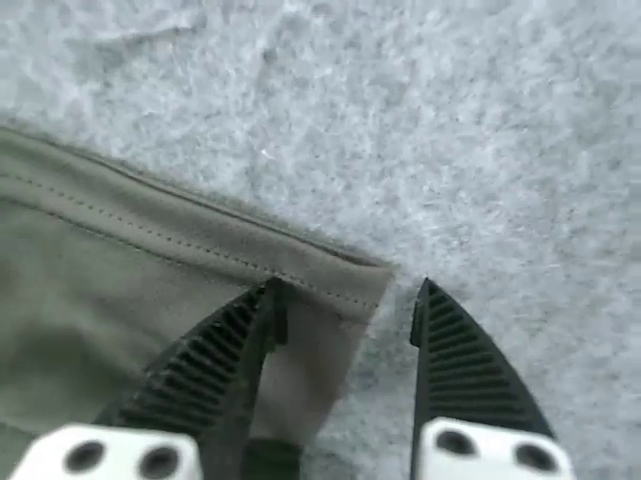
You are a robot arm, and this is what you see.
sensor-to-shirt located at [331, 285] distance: 12.4 centimetres
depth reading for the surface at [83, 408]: 13.2 centimetres
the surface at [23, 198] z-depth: 11.6 centimetres
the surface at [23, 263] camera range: 12.1 centimetres
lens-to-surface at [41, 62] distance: 10.7 centimetres
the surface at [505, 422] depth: 8.2 centimetres
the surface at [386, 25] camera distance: 10.3 centimetres
